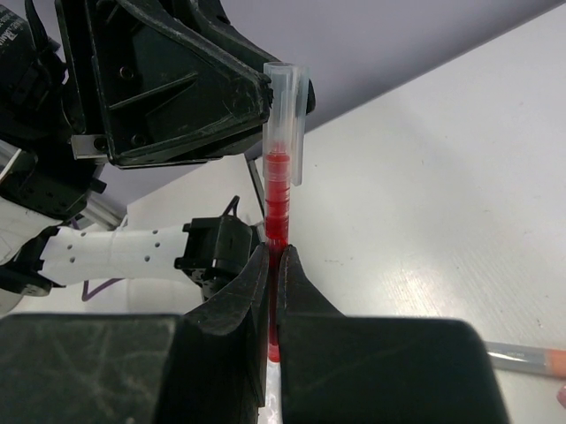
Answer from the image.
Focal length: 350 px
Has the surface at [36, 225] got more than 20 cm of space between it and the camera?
Yes.
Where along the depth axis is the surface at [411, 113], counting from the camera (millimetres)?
577 mm.
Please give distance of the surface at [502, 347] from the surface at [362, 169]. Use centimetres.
30.5 cm.
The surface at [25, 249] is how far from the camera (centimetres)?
40.8 cm.
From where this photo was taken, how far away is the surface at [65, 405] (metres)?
0.029 m.
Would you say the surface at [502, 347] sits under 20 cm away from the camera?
No.
